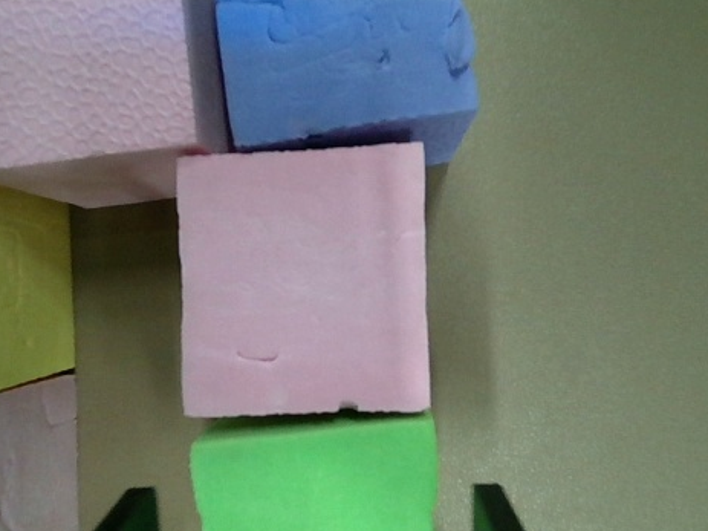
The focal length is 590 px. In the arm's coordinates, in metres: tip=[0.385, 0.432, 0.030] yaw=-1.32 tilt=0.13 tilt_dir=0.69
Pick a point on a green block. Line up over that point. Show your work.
Green block: pixel (317, 530)
Spot straight below the gripper: (316, 500)
Error right in the picture ≈ 0.003 m
Error up in the picture ≈ 0.002 m
Picture right, in the arm's axes = (cos(yaw), sin(yaw)) = (cos(-1.32), sin(-1.32)) = (0.248, -0.969)
Picture up, in the arm's axes = (-sin(yaw), cos(yaw)) = (0.969, 0.248)
Move = error right · picture right + error up · picture up = 0.003 · (0.248, -0.969) + 0.002 · (0.969, 0.248) = (0.003, -0.002) m
New position = tip + move = (0.385, 0.432) + (0.003, -0.002) = (0.388, 0.430) m
Length of the move = √(0.003² + (-0.002)²) = 0.004 m
Already lined up (within 0.02 m)? 0.004 < 0.02, so yes
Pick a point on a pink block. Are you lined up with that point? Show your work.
Pink block: pixel (305, 280)
Spot straight below the gripper: (316, 500)
Error right in the picture ≈ 0.000 m
Error up in the picture ≈ 0.061 m
Picture right, in the arm's axes = (cos(yaw), sin(yaw)) = (cos(-1.32), sin(-1.32)) = (0.248, -0.969)
Picture up, in the arm's axes = (-sin(yaw), cos(yaw)) = (0.969, 0.248)
Move = error right · picture right + error up · picture up = 0.000 · (0.248, -0.969) + 0.061 · (0.969, 0.248) = (0.059, 0.015) m
New position = tip + move = (0.385, 0.432) + (0.059, 0.015) = (0.444, 0.447) m
Length of the move = √(0.059² + 0.015²) = 0.061 m
Lined up (within 0.02 m)? 0.061 ≥ 0.02, so no
